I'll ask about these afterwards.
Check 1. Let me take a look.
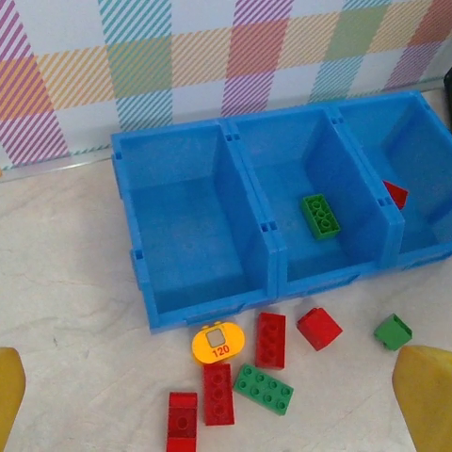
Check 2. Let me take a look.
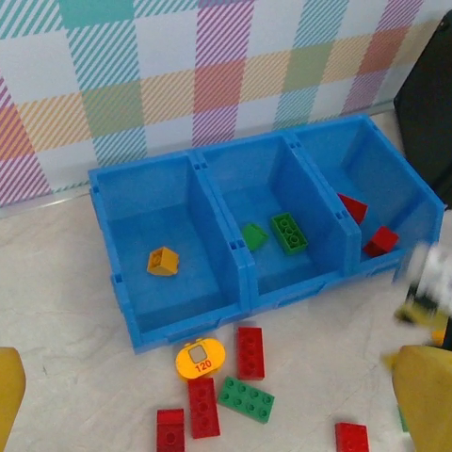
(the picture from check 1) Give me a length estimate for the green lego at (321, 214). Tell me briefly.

around 7 cm

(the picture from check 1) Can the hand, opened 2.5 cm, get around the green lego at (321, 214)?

no

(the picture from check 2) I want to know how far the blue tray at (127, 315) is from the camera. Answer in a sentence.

That's 42 cm.

